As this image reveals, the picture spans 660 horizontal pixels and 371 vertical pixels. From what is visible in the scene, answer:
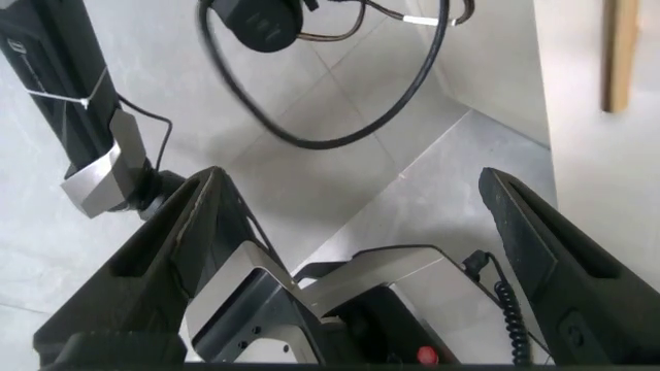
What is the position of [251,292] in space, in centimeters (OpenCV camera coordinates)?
(-9.2, 12.8, 40.3)

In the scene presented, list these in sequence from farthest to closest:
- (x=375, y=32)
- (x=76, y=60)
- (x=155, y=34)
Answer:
(x=375, y=32), (x=155, y=34), (x=76, y=60)

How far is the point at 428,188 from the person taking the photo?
88.0cm

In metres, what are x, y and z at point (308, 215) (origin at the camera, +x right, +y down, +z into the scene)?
(-0.050, 0.080, 0.875)

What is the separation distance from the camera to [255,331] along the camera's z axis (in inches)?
15.57

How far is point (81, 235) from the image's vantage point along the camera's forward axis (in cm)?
65.7

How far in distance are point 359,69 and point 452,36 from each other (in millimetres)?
215

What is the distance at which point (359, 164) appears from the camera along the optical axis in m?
0.860

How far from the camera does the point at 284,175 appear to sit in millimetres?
779

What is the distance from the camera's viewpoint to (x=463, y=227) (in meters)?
0.781

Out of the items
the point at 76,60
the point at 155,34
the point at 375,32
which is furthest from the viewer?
the point at 375,32

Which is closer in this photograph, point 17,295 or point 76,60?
point 76,60

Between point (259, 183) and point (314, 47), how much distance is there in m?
0.312

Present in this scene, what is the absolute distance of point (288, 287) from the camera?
1.316 feet

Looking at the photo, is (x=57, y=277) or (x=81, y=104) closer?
(x=81, y=104)

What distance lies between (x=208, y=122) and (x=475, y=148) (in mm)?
649

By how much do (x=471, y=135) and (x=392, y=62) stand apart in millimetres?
309

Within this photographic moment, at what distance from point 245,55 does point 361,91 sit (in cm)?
28.1

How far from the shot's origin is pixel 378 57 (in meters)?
0.742

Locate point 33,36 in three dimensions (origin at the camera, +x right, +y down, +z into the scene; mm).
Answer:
(-260, -131, 296)

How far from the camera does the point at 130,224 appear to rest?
690 mm

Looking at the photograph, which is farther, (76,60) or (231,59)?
(231,59)

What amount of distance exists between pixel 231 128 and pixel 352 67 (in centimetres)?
28.8
